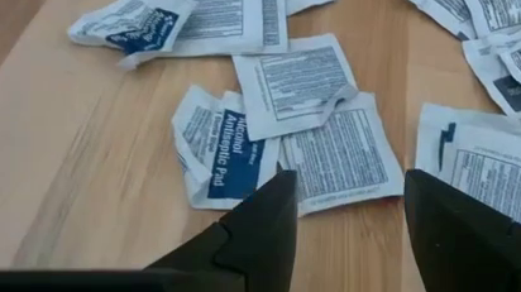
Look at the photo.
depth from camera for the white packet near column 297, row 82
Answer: That's 17.8 cm.
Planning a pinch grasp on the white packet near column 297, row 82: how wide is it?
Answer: Around 4.9 cm across.
